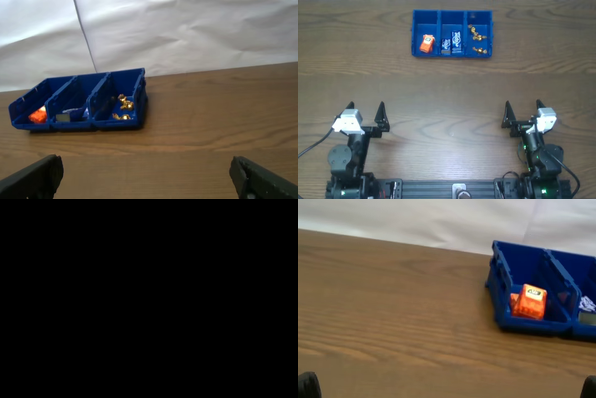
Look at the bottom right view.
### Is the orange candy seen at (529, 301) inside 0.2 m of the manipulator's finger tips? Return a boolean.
False

